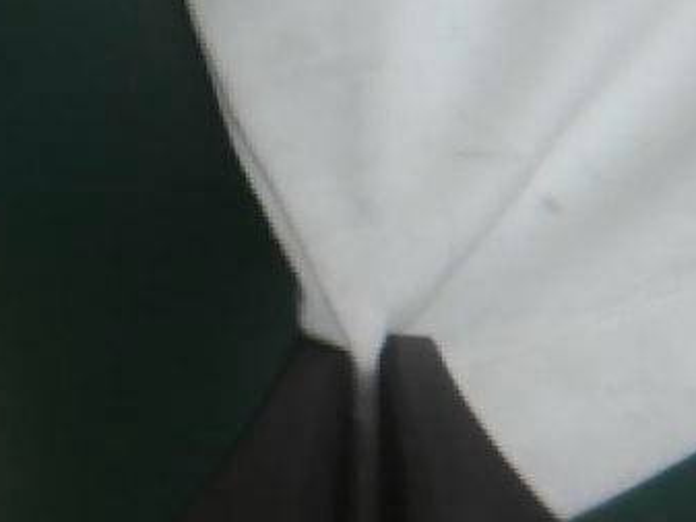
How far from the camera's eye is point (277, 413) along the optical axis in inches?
3.87

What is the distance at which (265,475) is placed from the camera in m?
0.088

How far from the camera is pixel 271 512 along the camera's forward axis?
0.082m

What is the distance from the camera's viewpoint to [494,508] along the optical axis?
0.083 meters

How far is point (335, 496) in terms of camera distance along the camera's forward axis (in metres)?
0.097

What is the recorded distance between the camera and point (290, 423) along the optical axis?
0.316 ft

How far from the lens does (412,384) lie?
103 millimetres

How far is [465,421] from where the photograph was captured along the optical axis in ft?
0.320

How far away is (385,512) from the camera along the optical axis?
103mm
